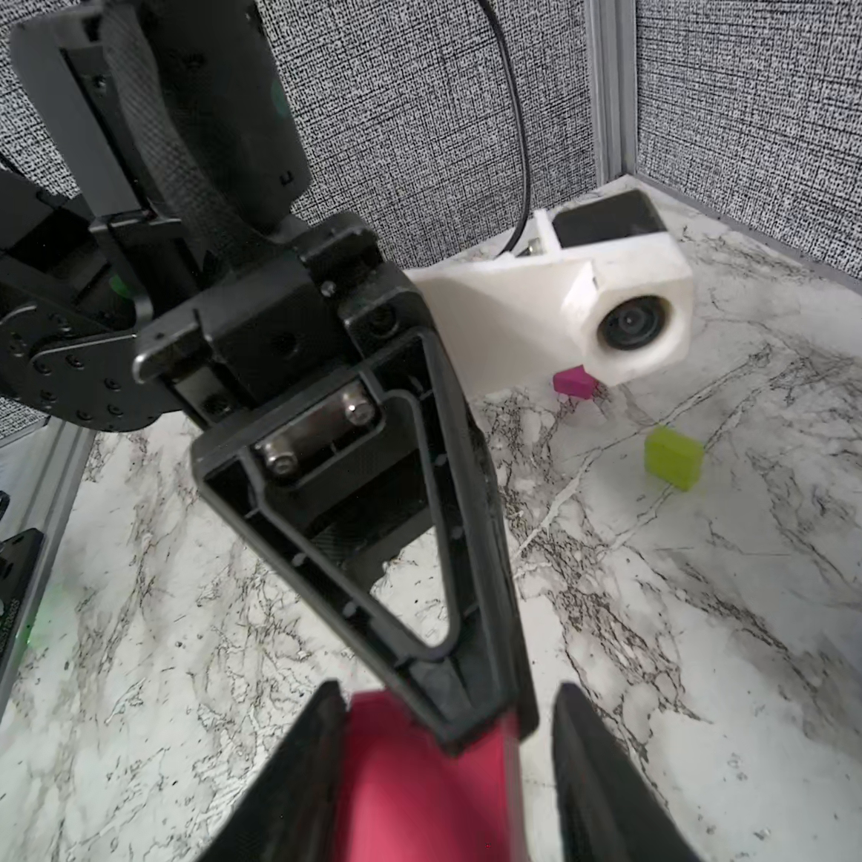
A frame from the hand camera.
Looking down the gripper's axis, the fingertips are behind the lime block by 20.3 cm.
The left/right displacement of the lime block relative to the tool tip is 14.0 cm to the right.
